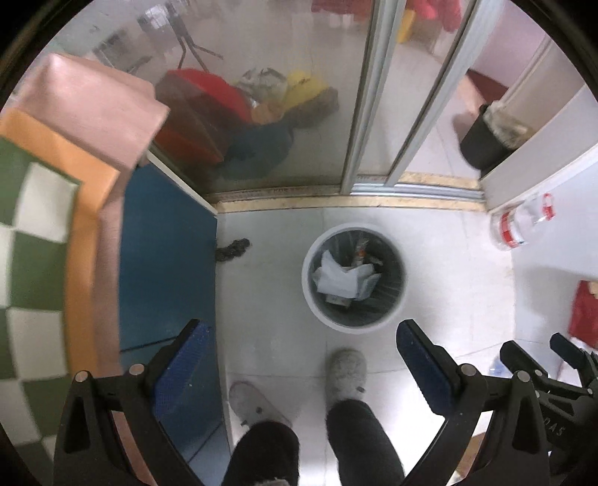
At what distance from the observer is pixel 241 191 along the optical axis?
82.7 cm

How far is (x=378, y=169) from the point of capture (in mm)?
733

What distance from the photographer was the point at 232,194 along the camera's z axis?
0.83 metres

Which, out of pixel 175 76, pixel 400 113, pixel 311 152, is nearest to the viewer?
pixel 175 76

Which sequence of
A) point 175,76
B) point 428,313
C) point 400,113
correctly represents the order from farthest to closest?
point 428,313 > point 400,113 > point 175,76

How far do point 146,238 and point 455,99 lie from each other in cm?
161.8

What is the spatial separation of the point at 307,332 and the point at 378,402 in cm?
38.9

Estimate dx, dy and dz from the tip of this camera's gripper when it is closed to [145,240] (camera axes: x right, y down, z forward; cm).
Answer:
(-27.6, -5.8, 21.0)

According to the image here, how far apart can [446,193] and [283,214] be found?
684 mm

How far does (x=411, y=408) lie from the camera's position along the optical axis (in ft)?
2.15

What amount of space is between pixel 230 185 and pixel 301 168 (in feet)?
0.89

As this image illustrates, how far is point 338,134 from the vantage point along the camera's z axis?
51.0cm

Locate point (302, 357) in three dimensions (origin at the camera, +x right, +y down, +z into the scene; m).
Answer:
(0.008, 0.352, 0.717)

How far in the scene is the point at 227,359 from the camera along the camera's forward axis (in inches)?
28.25

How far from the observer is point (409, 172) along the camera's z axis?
2.713 ft

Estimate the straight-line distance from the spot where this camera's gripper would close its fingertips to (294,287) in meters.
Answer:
0.64

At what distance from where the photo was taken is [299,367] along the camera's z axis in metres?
0.71

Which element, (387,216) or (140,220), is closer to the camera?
(140,220)

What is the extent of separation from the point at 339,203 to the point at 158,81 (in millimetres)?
698

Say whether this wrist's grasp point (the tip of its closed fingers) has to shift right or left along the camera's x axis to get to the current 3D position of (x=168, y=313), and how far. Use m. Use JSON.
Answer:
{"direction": "left", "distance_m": 0.274}

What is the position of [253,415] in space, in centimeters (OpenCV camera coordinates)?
(-15.1, 52.1, 59.4)

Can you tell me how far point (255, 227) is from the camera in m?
0.81

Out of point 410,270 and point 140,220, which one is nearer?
point 140,220

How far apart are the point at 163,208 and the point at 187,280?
18.8 centimetres

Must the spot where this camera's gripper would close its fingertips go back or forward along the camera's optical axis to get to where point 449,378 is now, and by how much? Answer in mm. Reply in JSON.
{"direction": "back", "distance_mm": 69}

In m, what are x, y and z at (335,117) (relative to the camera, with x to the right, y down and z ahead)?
(0.080, -0.309, 0.446)

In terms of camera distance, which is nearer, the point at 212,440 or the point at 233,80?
the point at 233,80
